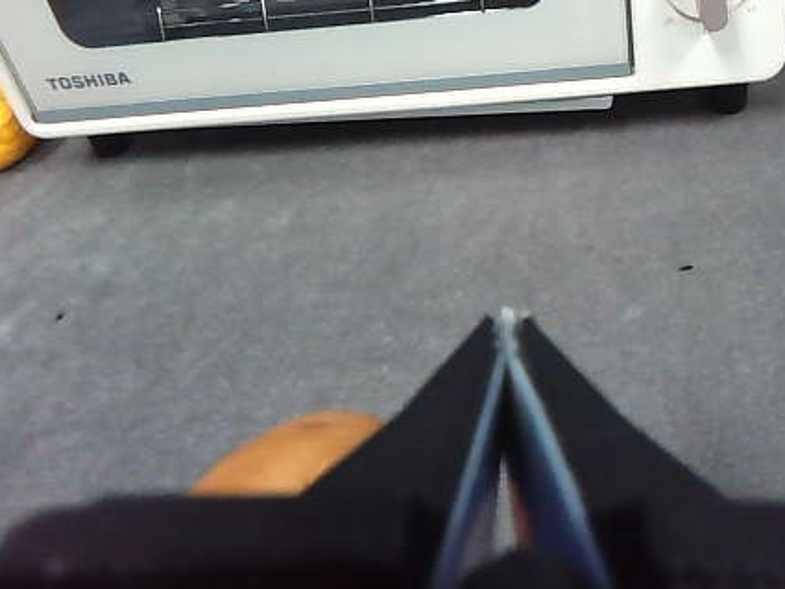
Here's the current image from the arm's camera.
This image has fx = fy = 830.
**gripper cam: up or down to line up with the potato at (287, 456)?**
Down.

**Say whether the arm needs to shift left or right to align with the potato at (287, 456).**
My answer: left.

**how far in front of the tool tip is the potato at (287, 456), along the approach**
0.4 in more.

